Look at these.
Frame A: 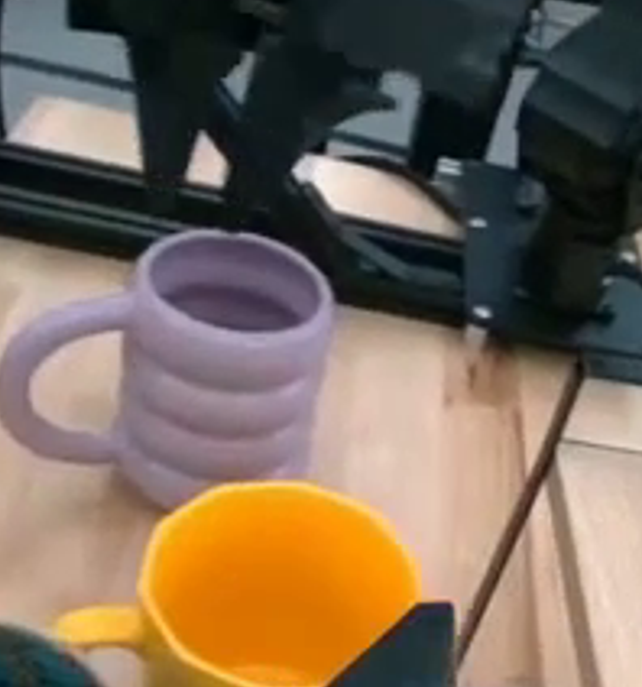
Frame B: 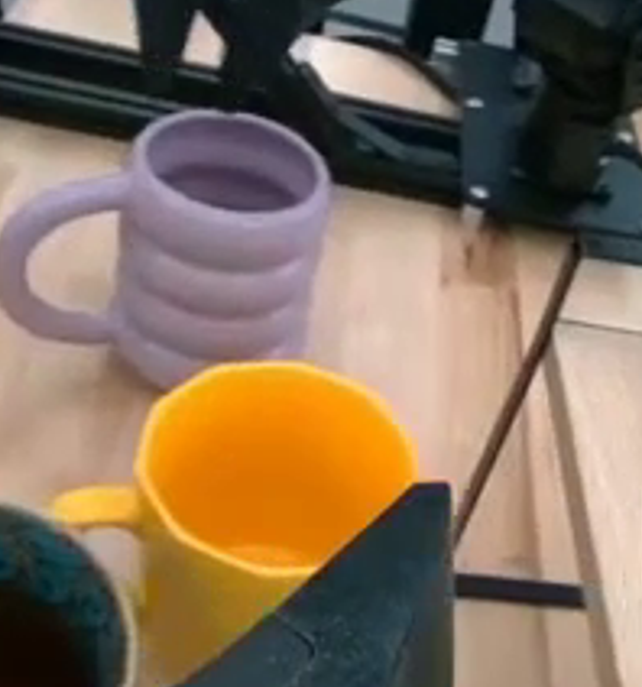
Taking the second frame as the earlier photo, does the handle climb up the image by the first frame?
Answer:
No.
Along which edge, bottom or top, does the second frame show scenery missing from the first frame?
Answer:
Bottom.
